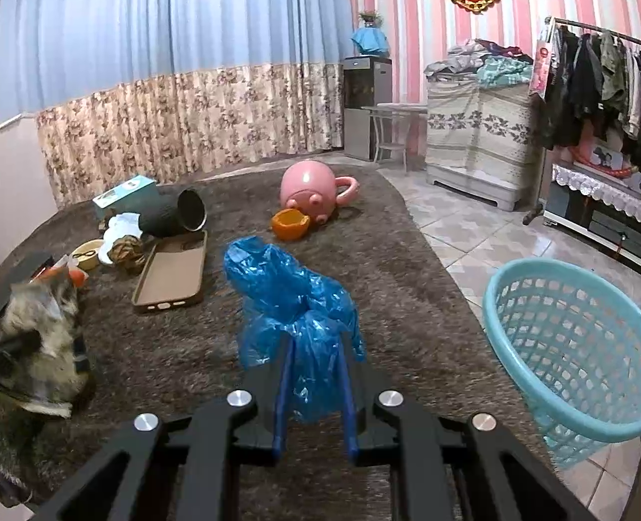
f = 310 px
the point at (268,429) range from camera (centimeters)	6.7
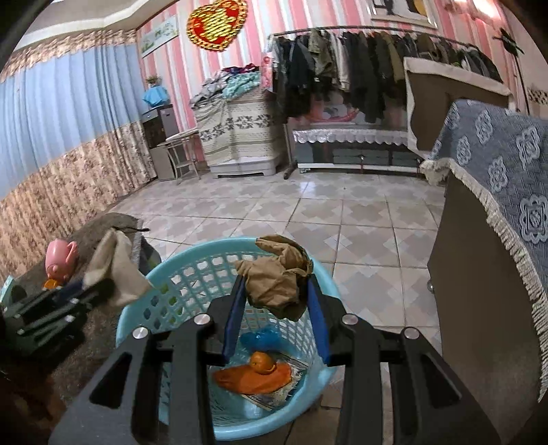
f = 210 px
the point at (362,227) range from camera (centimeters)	108.9
